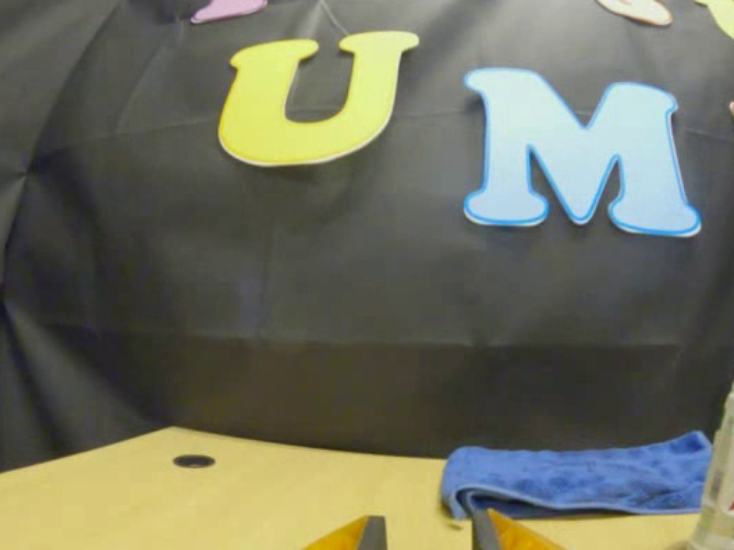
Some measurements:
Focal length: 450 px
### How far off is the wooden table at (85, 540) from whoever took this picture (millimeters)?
About 274 millimeters.

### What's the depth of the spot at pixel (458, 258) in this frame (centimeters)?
72.6 centimeters or so.

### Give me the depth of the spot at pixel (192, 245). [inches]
Estimated at 31.7 inches.

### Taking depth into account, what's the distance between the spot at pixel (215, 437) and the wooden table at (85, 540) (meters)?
Somewhere around 0.478 meters.

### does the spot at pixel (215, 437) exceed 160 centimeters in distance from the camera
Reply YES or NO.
NO

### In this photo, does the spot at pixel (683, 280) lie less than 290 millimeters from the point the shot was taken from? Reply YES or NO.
NO

